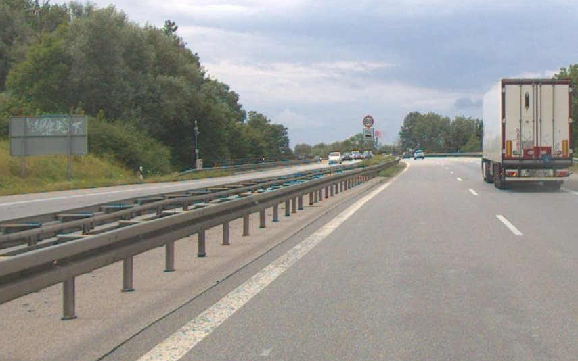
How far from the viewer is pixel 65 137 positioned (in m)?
60.3

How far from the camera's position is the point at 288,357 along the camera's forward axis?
820 cm

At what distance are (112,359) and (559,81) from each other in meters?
31.9

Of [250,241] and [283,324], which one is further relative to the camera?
[250,241]

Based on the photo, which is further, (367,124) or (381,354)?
(367,124)

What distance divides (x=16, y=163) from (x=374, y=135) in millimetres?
23015

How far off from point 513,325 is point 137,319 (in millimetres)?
3374

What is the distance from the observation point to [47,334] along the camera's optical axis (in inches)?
379

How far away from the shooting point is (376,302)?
437 inches

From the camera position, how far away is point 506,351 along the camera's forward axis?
8316mm

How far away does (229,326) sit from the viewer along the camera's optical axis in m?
9.65

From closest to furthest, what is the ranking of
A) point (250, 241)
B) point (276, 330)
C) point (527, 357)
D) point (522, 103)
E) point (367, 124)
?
point (527, 357) → point (276, 330) → point (250, 241) → point (522, 103) → point (367, 124)

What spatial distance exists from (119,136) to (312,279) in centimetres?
6955

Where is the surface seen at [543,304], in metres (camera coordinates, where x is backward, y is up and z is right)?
(-10.90, -1.21, 2.57)

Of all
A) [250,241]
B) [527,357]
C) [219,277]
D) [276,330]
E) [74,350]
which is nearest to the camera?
[527,357]

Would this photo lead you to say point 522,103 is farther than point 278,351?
Yes

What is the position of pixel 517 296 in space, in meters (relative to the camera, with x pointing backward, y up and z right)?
(-11.47, -1.18, 2.42)

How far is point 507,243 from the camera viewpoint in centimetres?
1807

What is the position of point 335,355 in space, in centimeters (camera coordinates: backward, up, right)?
(-823, -125, 35)

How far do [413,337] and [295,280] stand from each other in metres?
4.17

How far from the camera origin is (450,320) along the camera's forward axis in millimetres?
9865

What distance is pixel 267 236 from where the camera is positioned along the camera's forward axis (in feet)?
65.1

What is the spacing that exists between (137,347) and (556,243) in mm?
10519
